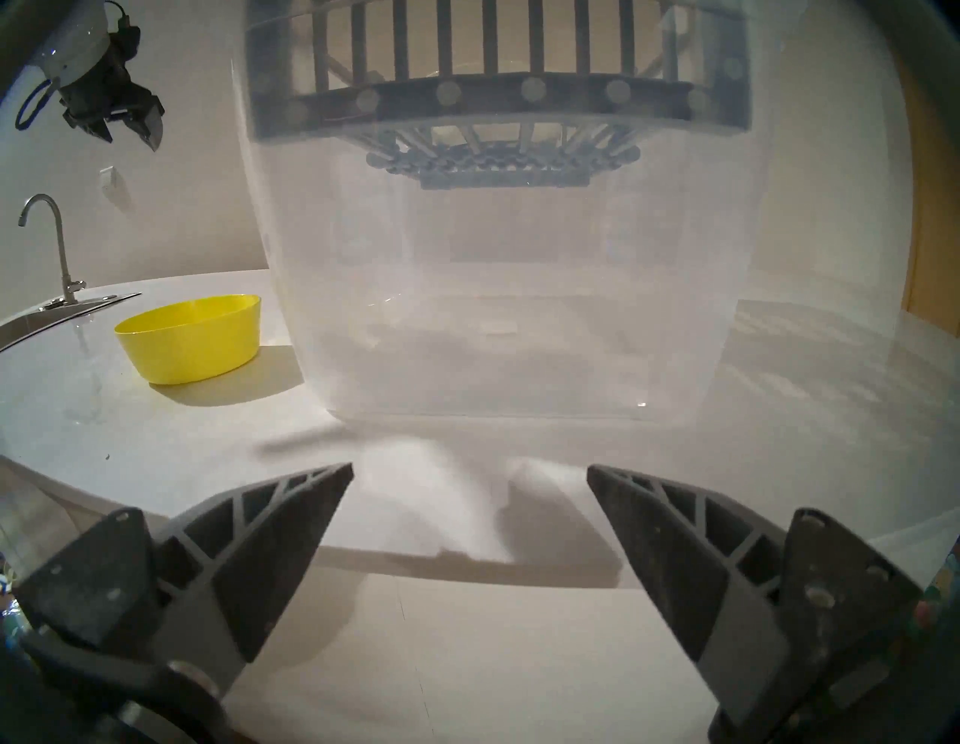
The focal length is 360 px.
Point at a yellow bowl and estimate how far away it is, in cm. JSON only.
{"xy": [189, 339], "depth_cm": 23.3}
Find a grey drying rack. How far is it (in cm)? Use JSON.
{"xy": [498, 99], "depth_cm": 13.0}
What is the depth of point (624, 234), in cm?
15.1
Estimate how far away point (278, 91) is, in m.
0.131
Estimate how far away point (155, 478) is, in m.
0.153
